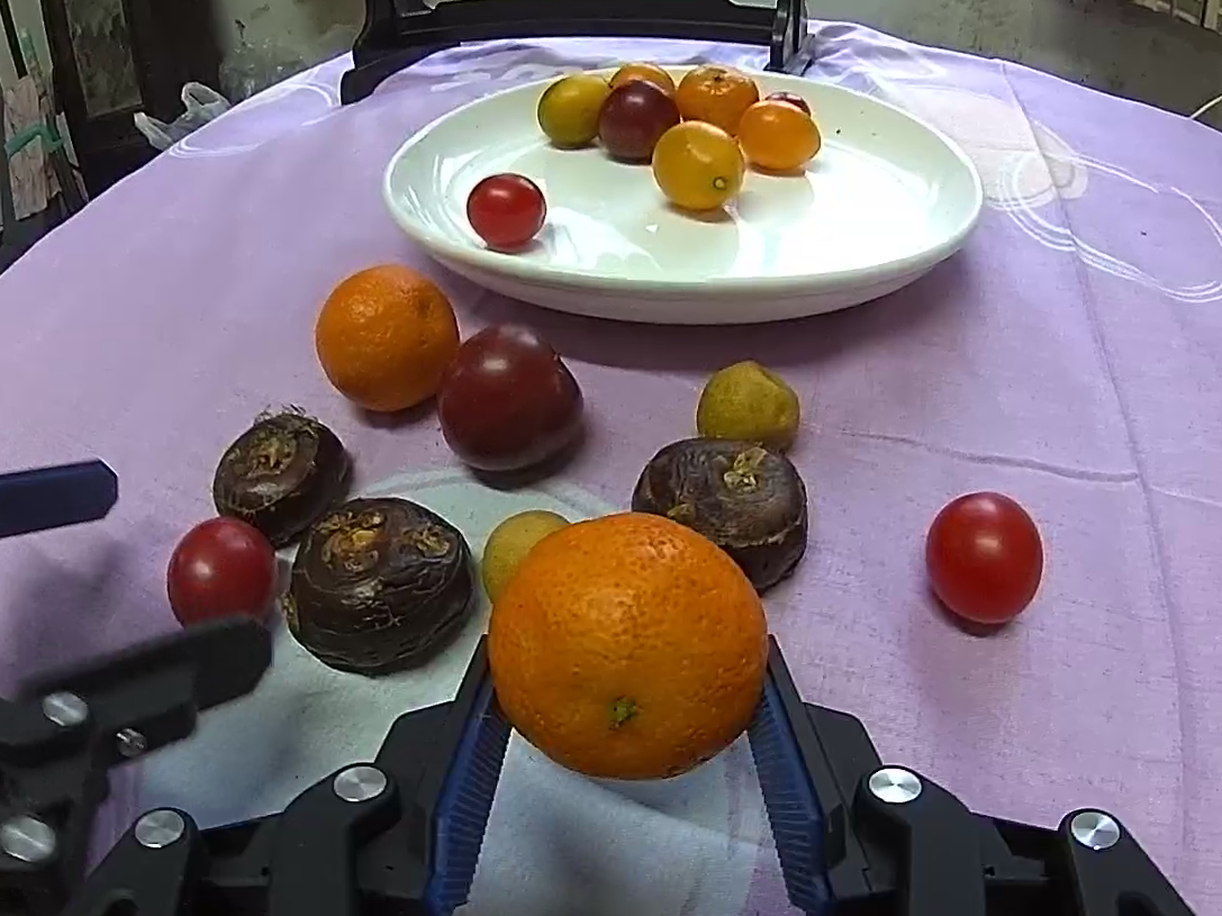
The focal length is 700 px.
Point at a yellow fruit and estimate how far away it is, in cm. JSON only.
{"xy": [748, 400], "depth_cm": 17.8}
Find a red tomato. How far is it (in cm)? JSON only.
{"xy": [985, 553], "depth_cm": 14.1}
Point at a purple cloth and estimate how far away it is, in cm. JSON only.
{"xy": [1197, 314], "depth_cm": 22.5}
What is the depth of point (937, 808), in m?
0.07
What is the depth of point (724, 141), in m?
0.25
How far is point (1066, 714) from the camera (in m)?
0.13
